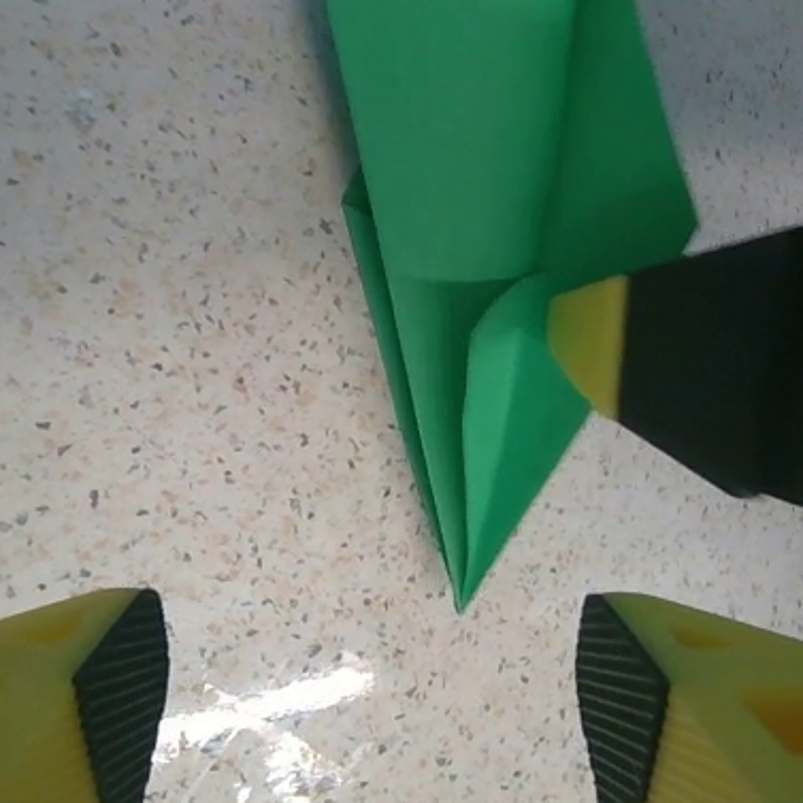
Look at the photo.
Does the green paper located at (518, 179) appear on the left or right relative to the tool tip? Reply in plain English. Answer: To center on the green paper located at (518, 179), the arm must translate right.
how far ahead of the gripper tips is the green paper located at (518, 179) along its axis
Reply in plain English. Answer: In the gripper's forward direction, the gap from the tips to the green paper located at (518, 179) measures 173 mm.
